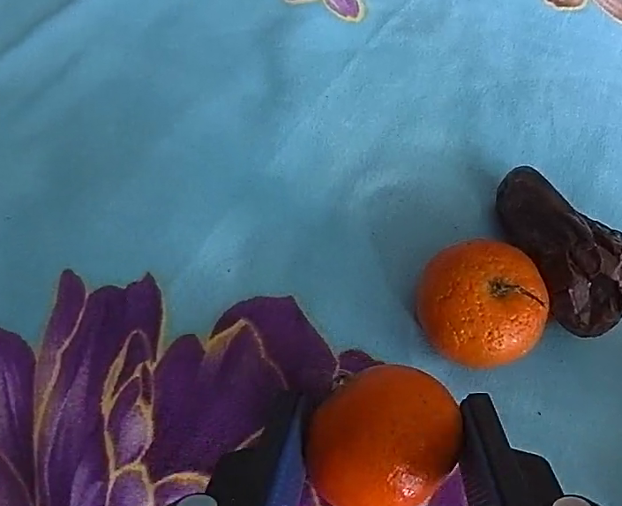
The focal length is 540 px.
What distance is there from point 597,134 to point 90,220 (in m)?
0.186

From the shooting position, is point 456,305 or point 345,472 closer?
point 345,472

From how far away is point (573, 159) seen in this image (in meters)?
0.184

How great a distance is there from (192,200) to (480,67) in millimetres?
122

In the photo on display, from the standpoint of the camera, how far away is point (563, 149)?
0.185 meters

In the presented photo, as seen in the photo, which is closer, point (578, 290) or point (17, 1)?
point (578, 290)

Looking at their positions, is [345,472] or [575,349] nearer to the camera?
[345,472]

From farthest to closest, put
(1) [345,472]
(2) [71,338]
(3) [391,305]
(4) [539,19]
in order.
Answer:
(4) [539,19], (3) [391,305], (2) [71,338], (1) [345,472]

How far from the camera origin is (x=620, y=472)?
0.137m

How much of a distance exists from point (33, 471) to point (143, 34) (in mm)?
143

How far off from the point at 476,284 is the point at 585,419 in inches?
2.33

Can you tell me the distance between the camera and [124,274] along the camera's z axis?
140 mm

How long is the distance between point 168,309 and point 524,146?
0.437ft

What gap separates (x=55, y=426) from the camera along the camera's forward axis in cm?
12.1

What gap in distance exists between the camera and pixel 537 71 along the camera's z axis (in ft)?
0.656

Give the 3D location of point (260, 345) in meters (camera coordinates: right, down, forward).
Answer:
(-0.013, 0.024, 0.139)

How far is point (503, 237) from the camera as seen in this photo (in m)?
0.165

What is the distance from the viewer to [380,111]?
0.177m

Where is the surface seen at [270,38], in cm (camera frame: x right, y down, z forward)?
(-1.6, -7.6, 18.3)

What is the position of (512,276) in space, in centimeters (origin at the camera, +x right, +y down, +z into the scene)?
(5.2, 0.6, 13.5)

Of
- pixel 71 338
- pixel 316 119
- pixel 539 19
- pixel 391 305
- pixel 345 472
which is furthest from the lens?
pixel 539 19

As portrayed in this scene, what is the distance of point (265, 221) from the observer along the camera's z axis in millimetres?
154

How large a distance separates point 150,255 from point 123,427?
4.6cm
